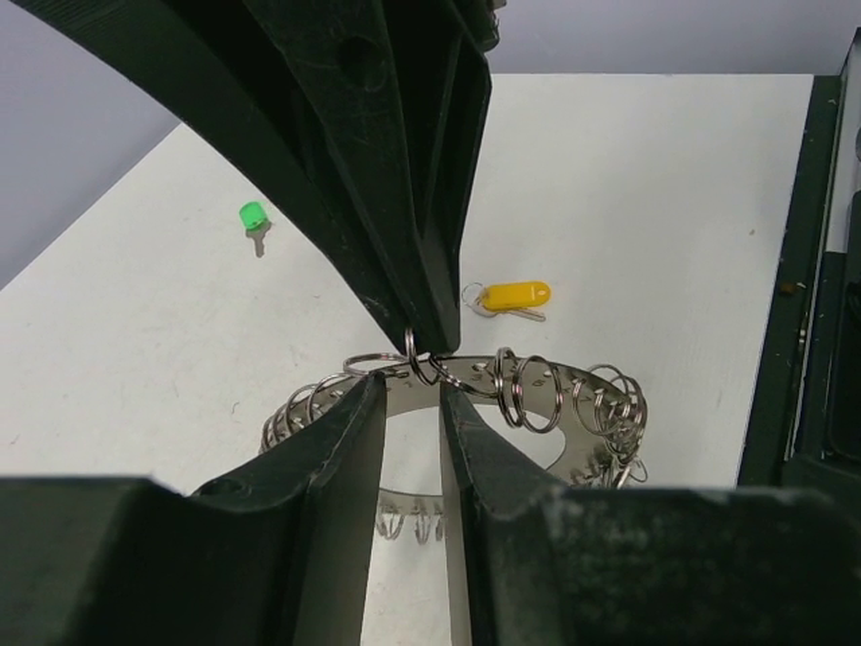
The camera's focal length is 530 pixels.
**The yellow key seen at column 506, row 296 — how far ahead of the fingertips along the approach axis (millimeters)? No need to be exact. Tell me briefly.**
173 millimetres along the approach axis.

**How far should you strafe to line up with the yellow key seen at column 506, row 296 (millimeters)? No need to be exact. Tell me briefly.**
Best guess: 58 millimetres to the right.

